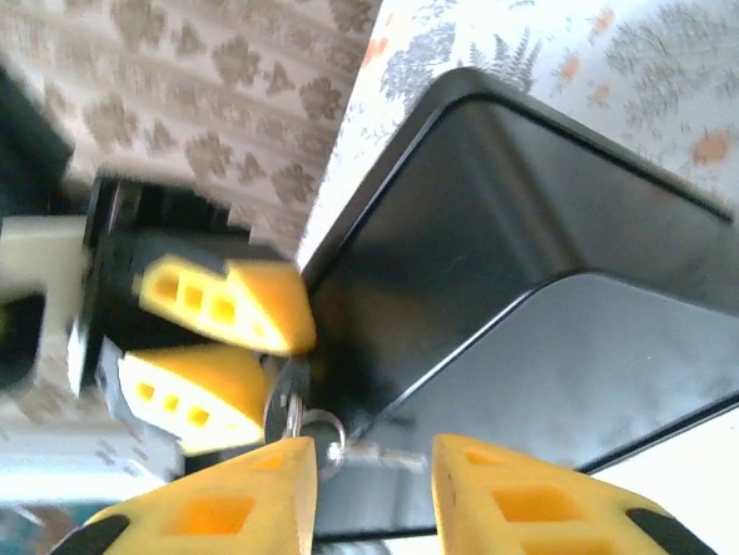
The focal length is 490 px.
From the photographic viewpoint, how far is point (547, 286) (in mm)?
112

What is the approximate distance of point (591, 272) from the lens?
0.113 meters

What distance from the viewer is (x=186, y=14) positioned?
66.5cm

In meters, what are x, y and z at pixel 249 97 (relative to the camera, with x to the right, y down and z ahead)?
(-0.180, -0.271, 0.730)

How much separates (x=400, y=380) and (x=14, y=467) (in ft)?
1.587

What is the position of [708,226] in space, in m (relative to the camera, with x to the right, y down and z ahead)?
(0.143, -0.022, 0.204)

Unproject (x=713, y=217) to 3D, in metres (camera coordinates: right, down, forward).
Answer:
(0.156, -0.027, 0.219)

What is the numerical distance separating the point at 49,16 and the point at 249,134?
28.4cm

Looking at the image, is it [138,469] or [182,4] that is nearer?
[138,469]

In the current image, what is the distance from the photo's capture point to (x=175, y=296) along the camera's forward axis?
18.0 centimetres

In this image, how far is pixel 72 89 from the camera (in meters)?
0.637

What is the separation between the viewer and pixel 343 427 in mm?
164

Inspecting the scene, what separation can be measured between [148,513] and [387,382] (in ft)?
0.296

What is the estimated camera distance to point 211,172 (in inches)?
29.06

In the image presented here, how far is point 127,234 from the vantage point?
18.0 cm

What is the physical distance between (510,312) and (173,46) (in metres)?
0.713

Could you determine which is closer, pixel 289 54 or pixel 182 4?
pixel 182 4

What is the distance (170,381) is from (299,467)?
0.121 meters

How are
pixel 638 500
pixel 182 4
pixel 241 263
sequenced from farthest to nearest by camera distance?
pixel 182 4
pixel 241 263
pixel 638 500

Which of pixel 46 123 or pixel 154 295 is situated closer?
pixel 154 295

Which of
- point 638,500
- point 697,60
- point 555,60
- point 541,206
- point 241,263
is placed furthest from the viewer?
point 555,60

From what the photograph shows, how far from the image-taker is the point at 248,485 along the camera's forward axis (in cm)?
7.2

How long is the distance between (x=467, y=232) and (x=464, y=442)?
0.200ft
